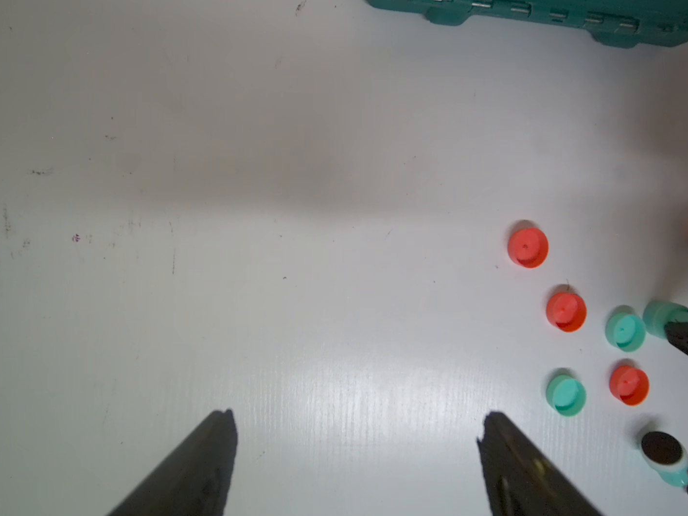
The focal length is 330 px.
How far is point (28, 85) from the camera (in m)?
0.193
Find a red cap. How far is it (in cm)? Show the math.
Position in the image: (526, 241)
Edges: (509, 240), (547, 253)
Size in the image = sqrt((547 - 509)^2 + (253 - 240)^2) = 40 px
Actual size: about 2.8 cm
Depth = focal length * actual size / size in the image = 330 * 2.8 / 40 = 23.1 cm
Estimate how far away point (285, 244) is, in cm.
21.5
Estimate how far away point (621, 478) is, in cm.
25.2
